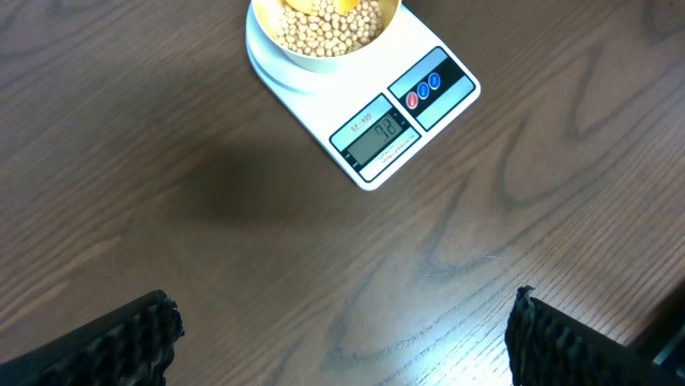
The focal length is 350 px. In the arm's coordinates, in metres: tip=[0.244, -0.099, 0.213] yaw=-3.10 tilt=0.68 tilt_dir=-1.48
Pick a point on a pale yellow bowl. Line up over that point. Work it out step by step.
Pale yellow bowl: pixel (326, 62)
Going straight down, the gripper lands at: (352, 285)
Offset right in the picture ≈ -0.021 m
Offset up in the picture ≈ 0.181 m
Picture right, in the arm's axes = (cos(yaw), sin(yaw)) = (cos(-3.10), sin(-3.10)) = (-0.999, -0.042)
Picture up, in the arm's axes = (-sin(yaw), cos(yaw)) = (0.042, -0.999)
Move = offset right · picture right + offset up · picture up = -0.021 · (-0.999, -0.042) + 0.181 · (0.042, -0.999) = (0.029, -0.180) m
New position = tip + move = (0.244, -0.099) + (0.029, -0.180) = (0.273, -0.279) m
Distance to move = √(0.029² + (-0.180)²) = 0.182 m
Already lined up (within 0.02 m)? 0.182 ≥ 0.02, so no
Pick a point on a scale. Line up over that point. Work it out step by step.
Scale: pixel (375, 107)
Going straight down, the gripper lands at: (352, 285)
Offset right in the picture ≈ 0.021 m
Offset up in the picture ≈ 0.159 m
Picture right, in the arm's axes = (cos(yaw), sin(yaw)) = (cos(-3.10), sin(-3.10)) = (-0.999, -0.042)
Picture up, in the arm's axes = (-sin(yaw), cos(yaw)) = (0.042, -0.999)
Move = offset right · picture right + offset up · picture up = 0.021 · (-0.999, -0.042) + 0.159 · (0.042, -0.999) = (-0.014, -0.160) m
New position = tip + move = (0.244, -0.099) + (-0.014, -0.160) = (0.230, -0.259) m
Distance to move = √((-0.014)² + (-0.160)²) = 0.161 m
Already lined up (within 0.02 m)? 0.161 ≥ 0.02, so no
